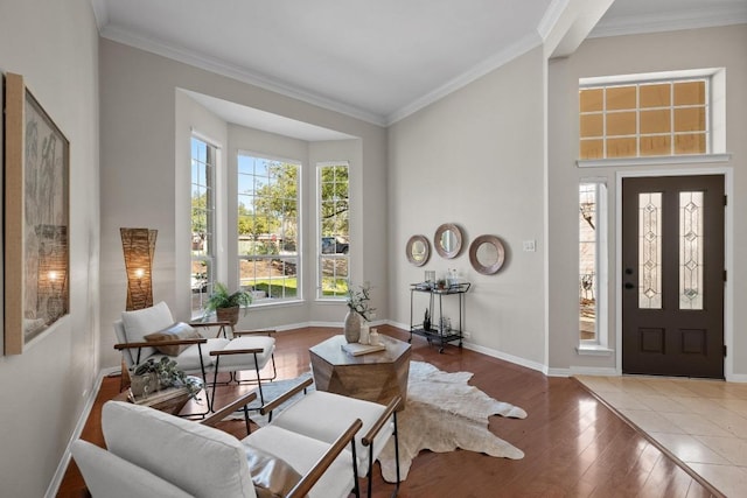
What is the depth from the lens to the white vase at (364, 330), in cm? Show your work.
Edge pixels: (365, 320), (363, 344)
Physical size parallel to the image plane: about 20.6 cm
Apparent size = sqrt((365 - 363)^2 + (344 - 320)^2) = 24 px
Focal length: about 360 px
Distance = focal length * physical size / apparent size = 360 * 20.6 / 24 = 309.0 cm
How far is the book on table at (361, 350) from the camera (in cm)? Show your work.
Edge pixels: (341, 348), (385, 348)
Physical size parallel to the image plane: about 36.5 cm
Apparent size = 385 - 341 = 44 px
Distance = focal length * physical size / apparent size = 360 * 36.5 / 44 = 298.6 cm
